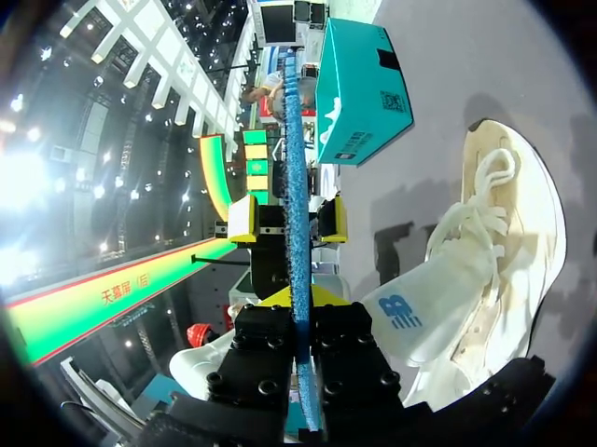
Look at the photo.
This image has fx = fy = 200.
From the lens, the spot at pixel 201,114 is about 640.1 cm away.
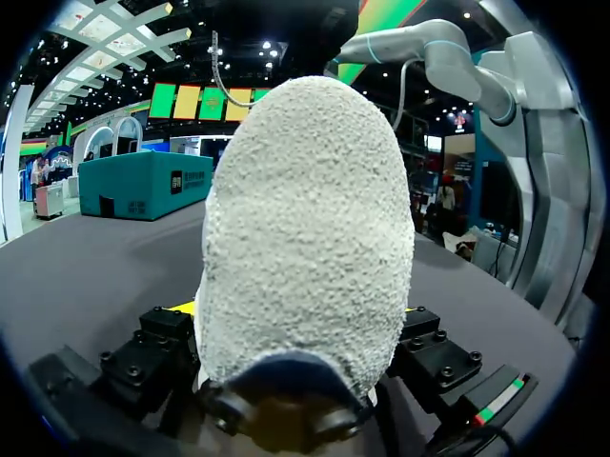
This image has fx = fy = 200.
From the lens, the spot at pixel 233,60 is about 412.4 cm away.
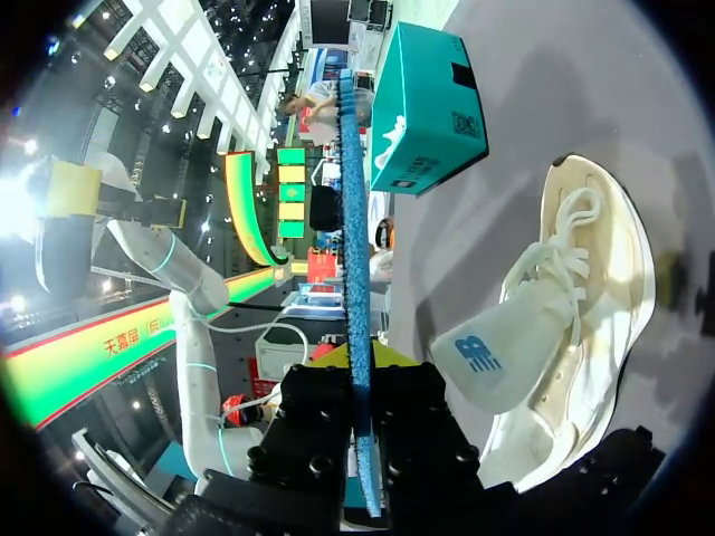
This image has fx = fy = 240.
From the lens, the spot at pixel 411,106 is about 29.2 cm away.
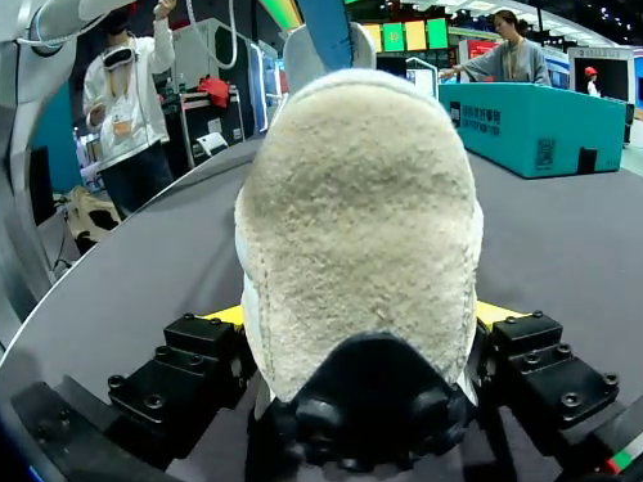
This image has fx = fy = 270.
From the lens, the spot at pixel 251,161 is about 58.7 cm away.
